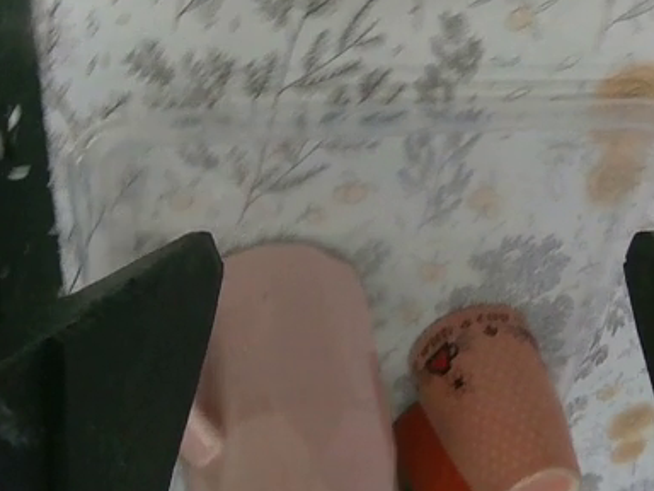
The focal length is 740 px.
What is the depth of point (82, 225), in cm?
28.2
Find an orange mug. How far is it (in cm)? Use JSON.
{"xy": [476, 367], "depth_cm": 35.7}
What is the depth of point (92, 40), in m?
0.24
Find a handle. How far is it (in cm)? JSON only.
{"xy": [210, 447], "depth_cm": 25.0}
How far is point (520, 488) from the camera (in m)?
0.32
